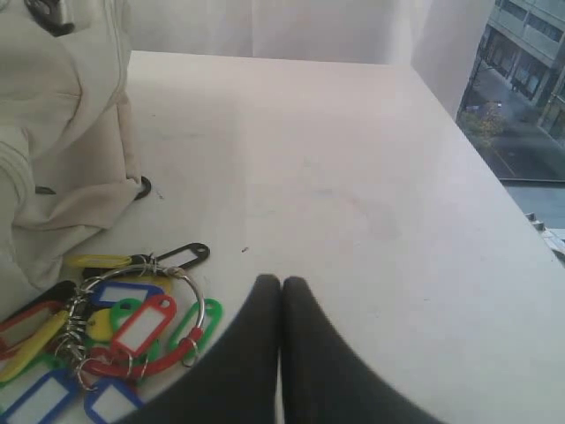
nearest pick (the spot at [455, 147], the key tags near [116, 328]):
key tags near [116, 328]
viewer distance to the spot at [109, 170] (millimeters):
360
the spot at [120, 396] distance to camera (millimeters):
251
estimated depth of the spot at [427, 43] (millimeters):
737
further back: the spot at [313, 15] or the spot at [21, 401]:
spot at [313, 15]
